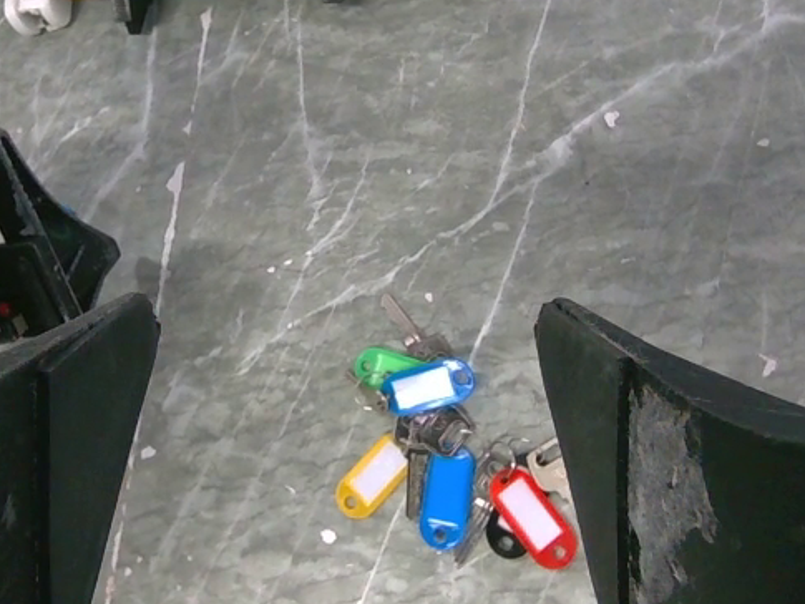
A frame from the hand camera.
<question>Suppose a hand passes sideways just in front of the lens, blocking the green key tag seen at (377,362) earlier than the red tag seen at (543,531). From which side, left or right, did it enter?
A: right B: left</question>
<answer>B</answer>
<question>To shift a digital zoom from framing the red tag seen at (543,531) to framing the green key tag seen at (377,362), which horizontal direction must the view pan in the image, left or right?
A: right B: left</question>
<answer>B</answer>
